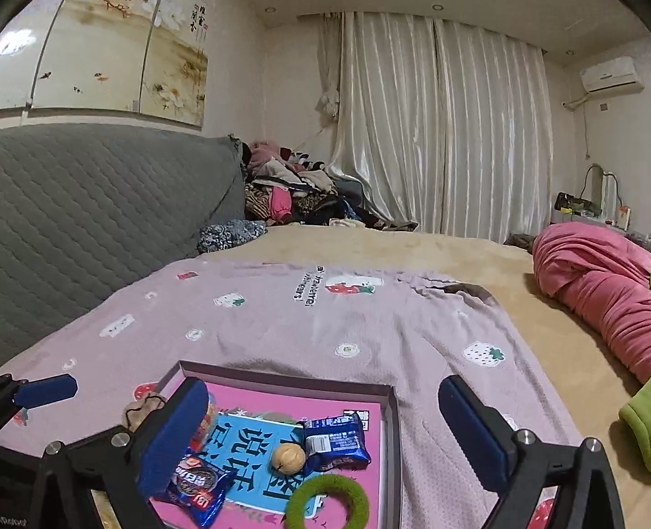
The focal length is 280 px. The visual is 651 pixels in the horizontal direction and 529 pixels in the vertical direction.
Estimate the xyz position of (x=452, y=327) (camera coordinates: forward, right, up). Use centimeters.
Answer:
(47.7, 23.8, -11.3)

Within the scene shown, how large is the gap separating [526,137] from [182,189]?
296.0 centimetres

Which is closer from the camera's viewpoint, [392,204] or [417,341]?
[417,341]

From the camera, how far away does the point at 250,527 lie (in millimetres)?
157

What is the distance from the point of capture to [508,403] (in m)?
0.283

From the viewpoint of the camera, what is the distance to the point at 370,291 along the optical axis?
2.109 ft

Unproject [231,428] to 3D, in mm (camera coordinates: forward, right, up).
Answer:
(275, -111, -190)

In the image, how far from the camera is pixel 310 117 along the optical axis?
2423 millimetres

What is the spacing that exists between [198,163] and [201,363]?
1.172 m

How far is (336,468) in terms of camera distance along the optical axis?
0.747 feet

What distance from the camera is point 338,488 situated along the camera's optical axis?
0.629 ft

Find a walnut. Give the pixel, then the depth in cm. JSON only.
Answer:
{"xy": [288, 458], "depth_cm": 21.7}

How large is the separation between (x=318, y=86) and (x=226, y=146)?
4.522 ft

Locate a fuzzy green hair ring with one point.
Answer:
(327,512)

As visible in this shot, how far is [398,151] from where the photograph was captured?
2.313m

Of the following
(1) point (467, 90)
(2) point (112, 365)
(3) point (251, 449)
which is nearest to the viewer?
(3) point (251, 449)

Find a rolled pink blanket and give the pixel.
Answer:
[601,293]

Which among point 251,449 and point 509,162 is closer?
point 251,449

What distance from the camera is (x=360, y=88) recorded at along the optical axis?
219.1cm

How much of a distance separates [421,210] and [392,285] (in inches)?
77.14
